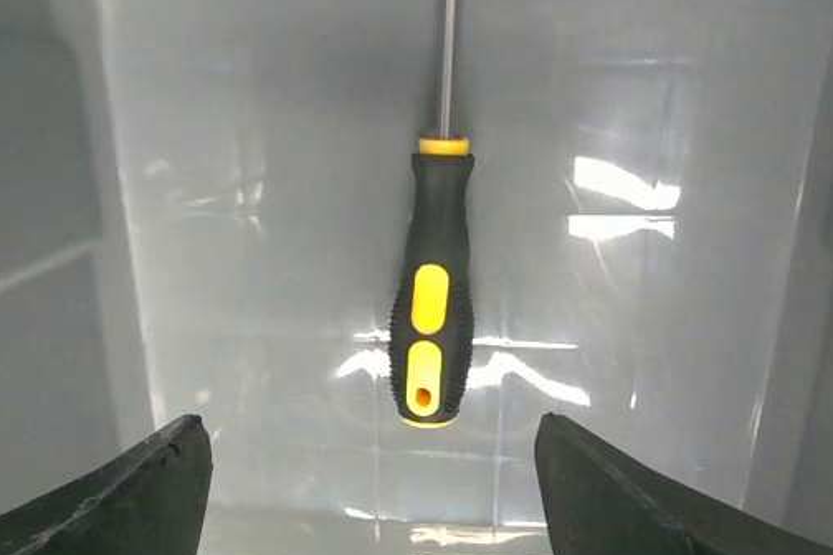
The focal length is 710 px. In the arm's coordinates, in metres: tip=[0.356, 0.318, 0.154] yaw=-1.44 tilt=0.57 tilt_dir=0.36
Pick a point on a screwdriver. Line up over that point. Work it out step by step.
Screwdriver: pixel (430, 317)
Spot straight below the gripper: (420, 298)
Error right in the image ≈ 0.004 m
Error up in the image ≈ -0.007 m
Image right, in the arm's axes = (cos(yaw), sin(yaw)) = (cos(-1.44), sin(-1.44)) = (0.130, -0.991)
Image up, in the arm's axes = (-sin(yaw), cos(yaw)) = (0.991, 0.130)
Move = error right × image right + error up × image up = 0.004 × (0.130, -0.991) + (-0.007) × (0.991, 0.130) = (-0.006, -0.005) m
Goal = tip + move = (0.356, 0.318) + (-0.006, -0.005) = (0.350, 0.313) m
Distance to move = √((-0.006)² + (-0.005)²) = 0.008 m
Lined up before the move (within 0.02 m)? 0.008 < 0.02, so yes
